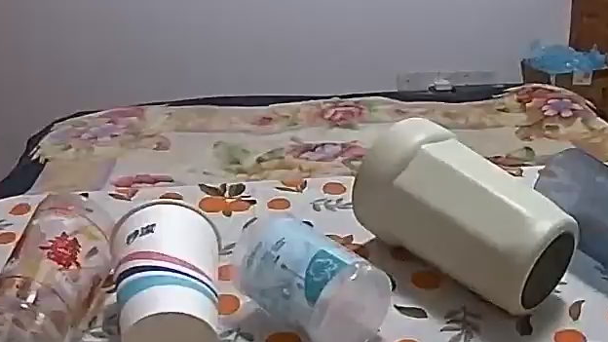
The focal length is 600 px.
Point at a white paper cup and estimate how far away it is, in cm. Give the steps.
Pixel: (165, 246)
Endpoints: (117, 289), (216, 288)
Apparent size = √((216 − 117)² + (289 − 288)²) = 99 px
Physical size ≈ 5.3 cm
Depth = focal length × physical size / apparent size = 600 × 5.3 / 99 = 32.1 cm
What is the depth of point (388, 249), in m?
0.425
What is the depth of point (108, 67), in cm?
214.8
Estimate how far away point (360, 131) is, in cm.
137.6
